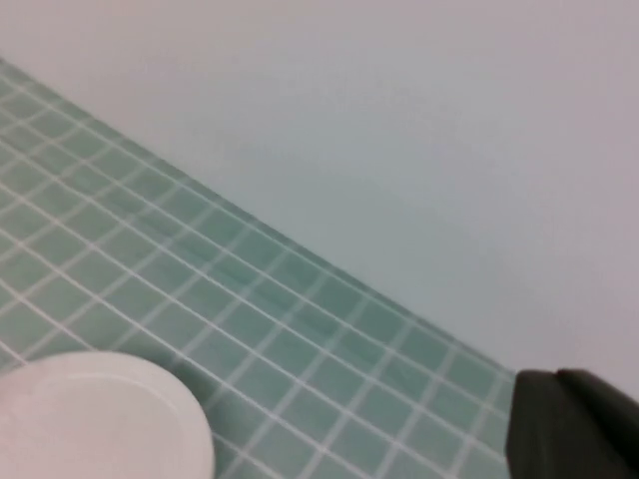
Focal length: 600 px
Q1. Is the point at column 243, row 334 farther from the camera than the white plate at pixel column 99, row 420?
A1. Yes

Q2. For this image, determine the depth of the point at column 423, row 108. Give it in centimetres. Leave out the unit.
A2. 43.0

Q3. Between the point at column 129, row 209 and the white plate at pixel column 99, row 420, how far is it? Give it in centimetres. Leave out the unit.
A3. 22.8

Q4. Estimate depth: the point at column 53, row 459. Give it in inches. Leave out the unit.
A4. 16.9

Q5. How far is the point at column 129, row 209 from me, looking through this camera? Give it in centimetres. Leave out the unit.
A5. 60.6

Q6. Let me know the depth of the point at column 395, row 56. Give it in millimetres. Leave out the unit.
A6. 419

